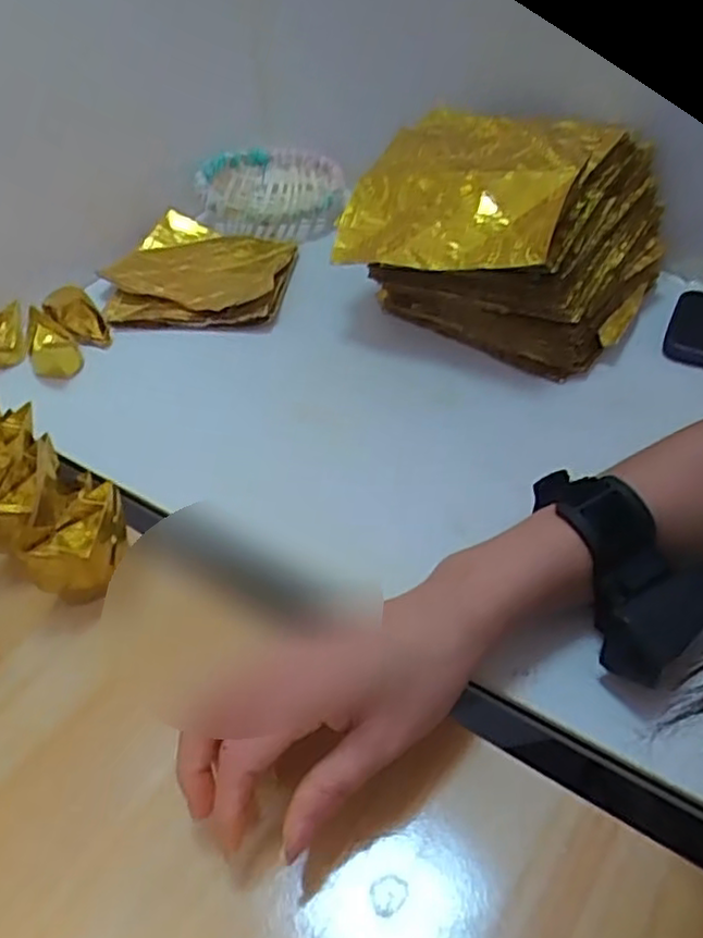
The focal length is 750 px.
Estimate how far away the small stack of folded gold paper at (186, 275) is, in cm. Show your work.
Edges: (102, 271), (293, 271)
True size ≈ 15.4 cm
Size in pixels = 293 − 102 = 191 px
Distance = focal length × true size ÷ size in pixels = 750 × 15.4 ÷ 191 = 60.5 cm
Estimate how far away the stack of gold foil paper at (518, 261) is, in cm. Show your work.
Edges: (332, 247), (664, 247)
True size ≈ 23.1 cm
Size in pixels = 664 − 332 = 332 px
Distance = focal length × true size ÷ size in pixels = 750 × 23.1 ÷ 332 = 52.2 cm
